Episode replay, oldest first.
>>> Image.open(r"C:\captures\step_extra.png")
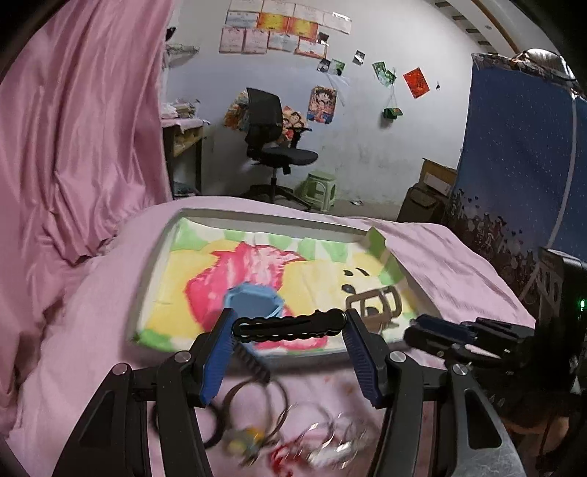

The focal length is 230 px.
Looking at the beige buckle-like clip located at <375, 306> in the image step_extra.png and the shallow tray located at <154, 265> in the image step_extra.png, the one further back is the beige buckle-like clip.
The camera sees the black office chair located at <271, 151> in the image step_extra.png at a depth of 58.2 inches.
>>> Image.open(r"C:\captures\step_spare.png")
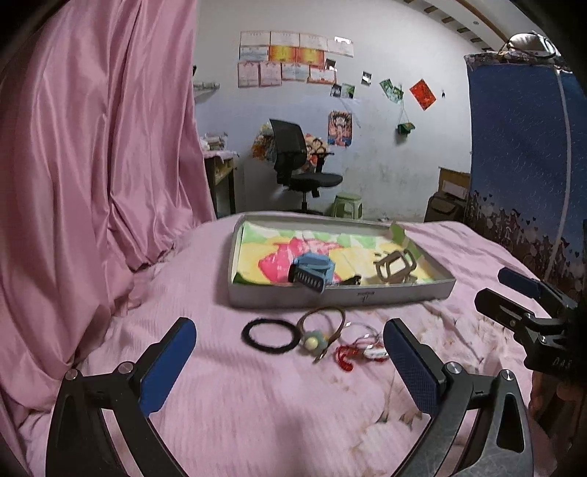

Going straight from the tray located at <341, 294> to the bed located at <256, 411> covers 6.4 inches.
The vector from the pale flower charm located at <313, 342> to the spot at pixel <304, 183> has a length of 61.5 inches.
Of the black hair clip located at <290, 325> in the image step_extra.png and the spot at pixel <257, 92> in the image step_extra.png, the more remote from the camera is the spot at pixel <257, 92> in the image step_extra.png.
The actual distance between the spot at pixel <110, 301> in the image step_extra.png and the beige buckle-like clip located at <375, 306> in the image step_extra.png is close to 12.7 inches.
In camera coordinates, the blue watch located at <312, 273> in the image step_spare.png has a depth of 8.7 inches.
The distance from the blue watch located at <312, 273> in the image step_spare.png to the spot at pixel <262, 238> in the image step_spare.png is 8.8 inches.
